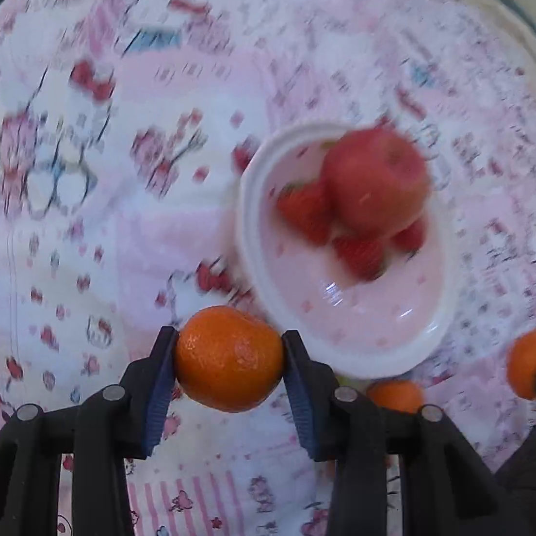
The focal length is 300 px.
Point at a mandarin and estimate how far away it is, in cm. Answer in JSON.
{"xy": [229, 359], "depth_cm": 10.2}
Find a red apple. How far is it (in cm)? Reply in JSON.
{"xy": [374, 181], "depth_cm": 16.4}
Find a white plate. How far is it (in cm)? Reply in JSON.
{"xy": [343, 338], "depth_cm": 18.7}
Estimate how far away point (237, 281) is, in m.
0.187
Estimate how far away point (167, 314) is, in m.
0.170
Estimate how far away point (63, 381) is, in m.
0.148
